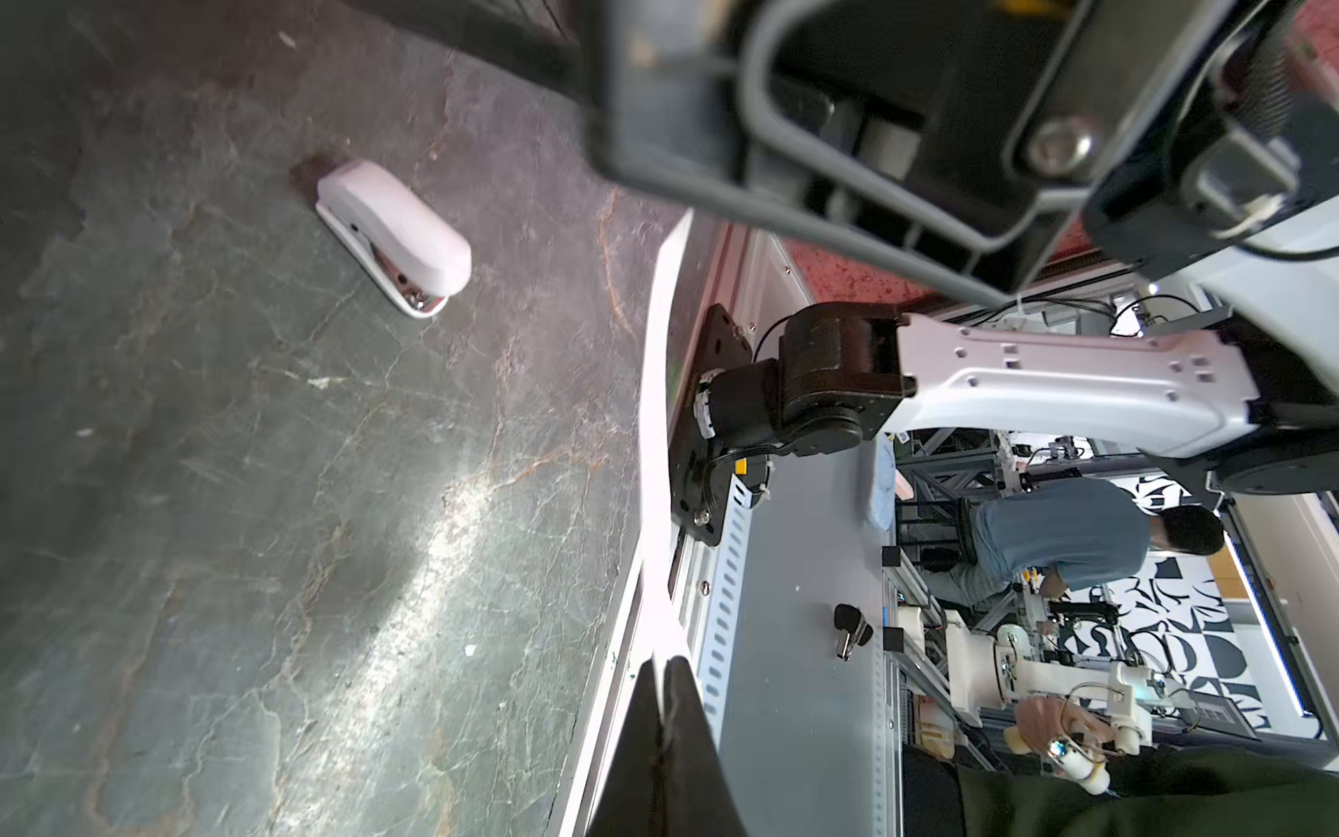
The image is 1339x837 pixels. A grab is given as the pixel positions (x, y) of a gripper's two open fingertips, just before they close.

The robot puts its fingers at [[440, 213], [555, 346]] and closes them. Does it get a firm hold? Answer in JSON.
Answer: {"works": false, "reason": "misses"}

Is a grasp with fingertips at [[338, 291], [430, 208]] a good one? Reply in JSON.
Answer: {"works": true}

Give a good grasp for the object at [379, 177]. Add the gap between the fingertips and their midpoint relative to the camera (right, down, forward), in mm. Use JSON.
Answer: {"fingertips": [[316, 146], [464, 319]], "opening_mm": 84, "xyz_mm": [-121, -74, 213]}

